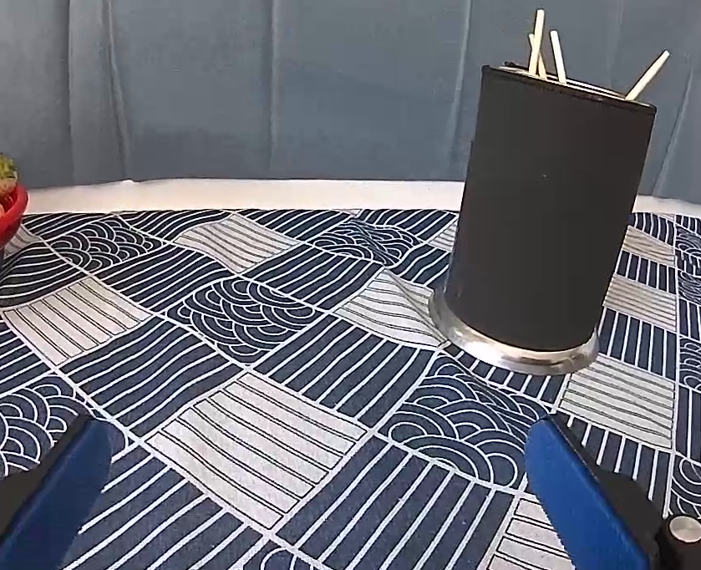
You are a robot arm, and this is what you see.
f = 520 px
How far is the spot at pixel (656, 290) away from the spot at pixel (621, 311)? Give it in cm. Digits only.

7.7

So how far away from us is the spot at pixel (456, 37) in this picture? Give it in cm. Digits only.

47.9

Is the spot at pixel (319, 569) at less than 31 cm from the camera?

yes

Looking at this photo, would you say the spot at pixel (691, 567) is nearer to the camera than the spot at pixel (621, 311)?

yes

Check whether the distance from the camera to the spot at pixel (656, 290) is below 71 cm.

yes

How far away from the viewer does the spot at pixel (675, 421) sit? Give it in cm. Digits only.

25.2

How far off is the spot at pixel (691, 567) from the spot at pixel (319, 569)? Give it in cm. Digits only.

14.0

